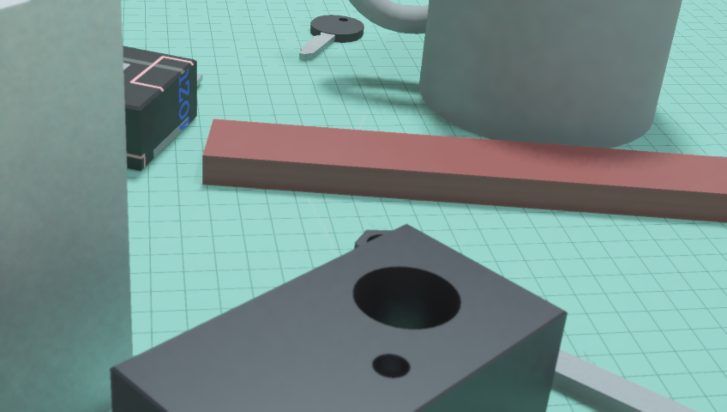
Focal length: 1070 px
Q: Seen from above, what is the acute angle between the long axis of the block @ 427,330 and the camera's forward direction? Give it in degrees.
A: 41 degrees
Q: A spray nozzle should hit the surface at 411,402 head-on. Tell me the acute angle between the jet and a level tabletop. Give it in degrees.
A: 90 degrees
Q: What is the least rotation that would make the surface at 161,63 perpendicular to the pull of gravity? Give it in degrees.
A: 0 degrees
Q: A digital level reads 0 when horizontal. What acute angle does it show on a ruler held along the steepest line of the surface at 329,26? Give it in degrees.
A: 0 degrees
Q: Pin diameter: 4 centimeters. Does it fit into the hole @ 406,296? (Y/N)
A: N
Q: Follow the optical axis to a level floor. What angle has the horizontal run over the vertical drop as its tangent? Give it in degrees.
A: 60 degrees
